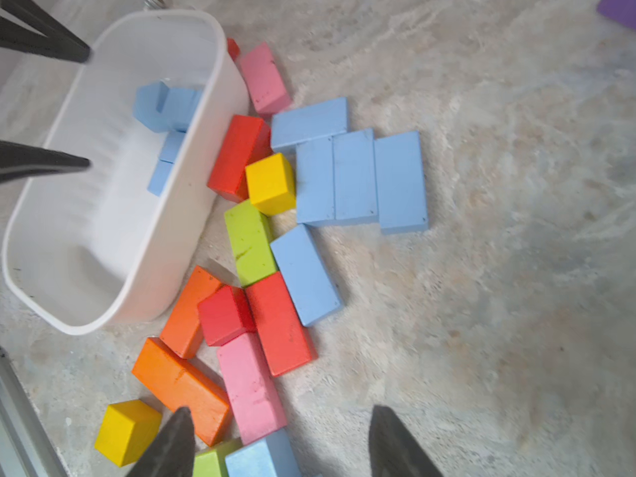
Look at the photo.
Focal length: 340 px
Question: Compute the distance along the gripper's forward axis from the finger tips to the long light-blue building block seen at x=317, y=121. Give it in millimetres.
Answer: 206 mm

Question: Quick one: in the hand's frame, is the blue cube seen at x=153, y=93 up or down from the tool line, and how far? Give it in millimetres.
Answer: up 51 mm

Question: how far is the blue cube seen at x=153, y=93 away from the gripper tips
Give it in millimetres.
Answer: 305 mm

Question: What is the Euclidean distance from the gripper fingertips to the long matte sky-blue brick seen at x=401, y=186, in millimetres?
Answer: 169 mm

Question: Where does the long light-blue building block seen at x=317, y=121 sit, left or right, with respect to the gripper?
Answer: right

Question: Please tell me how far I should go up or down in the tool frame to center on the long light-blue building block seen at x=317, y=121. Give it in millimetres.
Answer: up 40 mm

